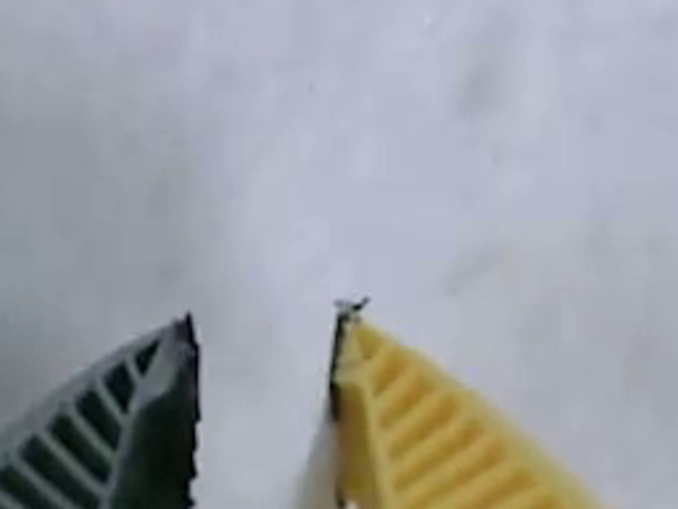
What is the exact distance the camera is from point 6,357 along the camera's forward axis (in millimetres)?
156

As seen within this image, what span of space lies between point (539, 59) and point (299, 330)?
0.055 metres

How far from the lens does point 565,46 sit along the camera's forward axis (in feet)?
0.589

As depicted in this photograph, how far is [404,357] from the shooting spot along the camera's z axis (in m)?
0.126

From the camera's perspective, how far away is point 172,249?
163 mm

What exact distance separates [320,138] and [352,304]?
2.4 cm

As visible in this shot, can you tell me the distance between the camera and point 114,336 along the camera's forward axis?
159 millimetres

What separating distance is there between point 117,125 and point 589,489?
0.270ft

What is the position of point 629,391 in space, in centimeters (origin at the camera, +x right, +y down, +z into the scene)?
(4.1, 1.9, 17.1)

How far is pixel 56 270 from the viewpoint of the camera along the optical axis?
15.9 cm

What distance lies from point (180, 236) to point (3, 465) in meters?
0.062

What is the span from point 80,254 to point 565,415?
0.071m

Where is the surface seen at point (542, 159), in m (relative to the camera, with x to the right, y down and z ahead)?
(0.030, -0.014, 0.175)

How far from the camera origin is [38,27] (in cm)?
16.5

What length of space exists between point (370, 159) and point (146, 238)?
3.4 cm

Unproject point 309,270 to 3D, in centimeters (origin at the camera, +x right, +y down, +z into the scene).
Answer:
(-0.4, 0.2, 16.6)

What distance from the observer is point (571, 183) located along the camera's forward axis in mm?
176

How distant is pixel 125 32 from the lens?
0.167 m
